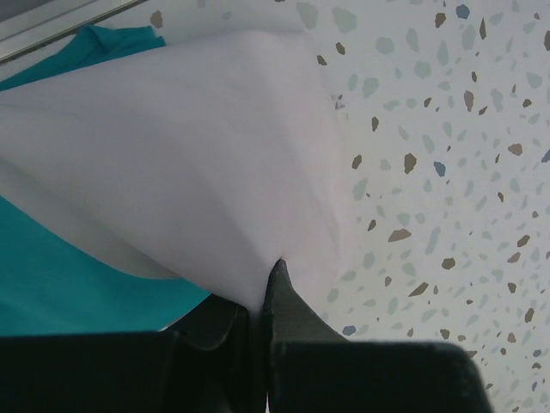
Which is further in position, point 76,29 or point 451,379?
point 76,29

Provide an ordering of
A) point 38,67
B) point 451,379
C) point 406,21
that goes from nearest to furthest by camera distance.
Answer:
1. point 451,379
2. point 38,67
3. point 406,21

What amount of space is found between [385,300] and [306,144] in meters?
0.193

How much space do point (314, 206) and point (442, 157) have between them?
0.154m

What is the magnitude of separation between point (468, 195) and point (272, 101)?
244mm

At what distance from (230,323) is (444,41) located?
1.102ft

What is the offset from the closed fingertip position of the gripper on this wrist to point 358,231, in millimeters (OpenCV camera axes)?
(84, -3, 178)

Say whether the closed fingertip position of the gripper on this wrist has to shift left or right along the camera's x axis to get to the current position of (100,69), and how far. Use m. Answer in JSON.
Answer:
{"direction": "left", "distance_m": 0.096}

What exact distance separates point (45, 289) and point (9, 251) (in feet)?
0.112

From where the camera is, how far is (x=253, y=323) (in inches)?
3.44

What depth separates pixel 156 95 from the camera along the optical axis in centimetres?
19.5

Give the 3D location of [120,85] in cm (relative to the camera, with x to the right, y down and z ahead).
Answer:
(-9.1, -7.0, 18.9)

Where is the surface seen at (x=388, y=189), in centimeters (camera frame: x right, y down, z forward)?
(10.5, -1.9, 32.6)

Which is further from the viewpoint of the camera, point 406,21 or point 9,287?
point 406,21

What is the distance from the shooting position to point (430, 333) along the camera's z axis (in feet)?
1.274

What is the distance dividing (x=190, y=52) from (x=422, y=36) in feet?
0.693

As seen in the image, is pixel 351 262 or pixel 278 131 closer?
pixel 278 131

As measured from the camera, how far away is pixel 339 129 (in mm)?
296

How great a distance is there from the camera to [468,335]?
40.9cm

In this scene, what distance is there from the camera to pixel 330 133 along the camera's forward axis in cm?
28.9

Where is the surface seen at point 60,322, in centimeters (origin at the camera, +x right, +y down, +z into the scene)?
(-15.9, 8.2, 24.0)

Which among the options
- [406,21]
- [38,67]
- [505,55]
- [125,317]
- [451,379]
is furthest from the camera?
[505,55]

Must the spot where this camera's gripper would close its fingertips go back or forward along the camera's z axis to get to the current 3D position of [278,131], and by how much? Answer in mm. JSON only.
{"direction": "forward", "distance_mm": 107}

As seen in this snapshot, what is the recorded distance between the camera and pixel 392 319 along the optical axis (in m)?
0.365

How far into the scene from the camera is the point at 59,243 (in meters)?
0.229

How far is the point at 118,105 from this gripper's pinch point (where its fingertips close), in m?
0.121

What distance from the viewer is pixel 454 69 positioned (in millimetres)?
318
